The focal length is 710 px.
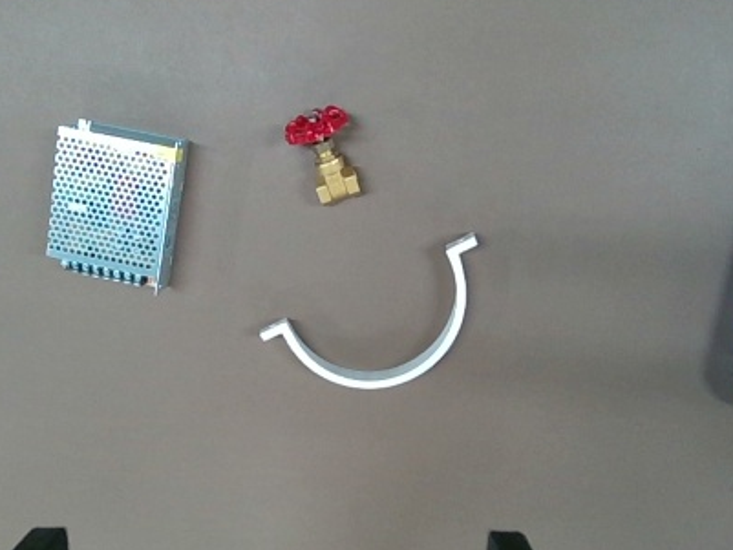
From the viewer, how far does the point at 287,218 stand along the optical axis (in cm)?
60.8

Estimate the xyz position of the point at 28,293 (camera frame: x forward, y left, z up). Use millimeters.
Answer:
(628, 309, -17)

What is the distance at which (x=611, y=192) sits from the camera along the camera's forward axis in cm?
59.5

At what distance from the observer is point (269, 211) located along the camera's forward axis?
60.7 centimetres

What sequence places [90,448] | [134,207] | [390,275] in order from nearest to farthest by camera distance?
[134,207], [390,275], [90,448]

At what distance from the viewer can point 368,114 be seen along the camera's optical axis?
58.9cm

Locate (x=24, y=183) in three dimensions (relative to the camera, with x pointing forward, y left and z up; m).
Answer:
(0.608, 0.302, 0.081)

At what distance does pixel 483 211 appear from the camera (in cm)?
60.1

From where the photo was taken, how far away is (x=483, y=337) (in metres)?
0.622

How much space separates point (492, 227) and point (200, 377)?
0.958ft

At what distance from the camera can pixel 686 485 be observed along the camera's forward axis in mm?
643

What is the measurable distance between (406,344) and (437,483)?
136 millimetres

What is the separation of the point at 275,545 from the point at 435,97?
437mm

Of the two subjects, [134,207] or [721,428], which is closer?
[134,207]

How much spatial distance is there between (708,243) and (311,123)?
0.341 metres

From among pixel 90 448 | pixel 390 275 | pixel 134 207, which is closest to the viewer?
pixel 134 207

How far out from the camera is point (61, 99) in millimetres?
594

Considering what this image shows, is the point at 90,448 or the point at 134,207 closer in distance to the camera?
the point at 134,207

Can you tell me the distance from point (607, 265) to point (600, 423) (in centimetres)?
14.1

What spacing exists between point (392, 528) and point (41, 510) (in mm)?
345

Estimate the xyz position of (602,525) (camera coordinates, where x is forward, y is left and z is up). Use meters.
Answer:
(0.653, -0.215, -0.230)

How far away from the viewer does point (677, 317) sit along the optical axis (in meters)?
0.614

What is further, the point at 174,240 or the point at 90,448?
the point at 90,448
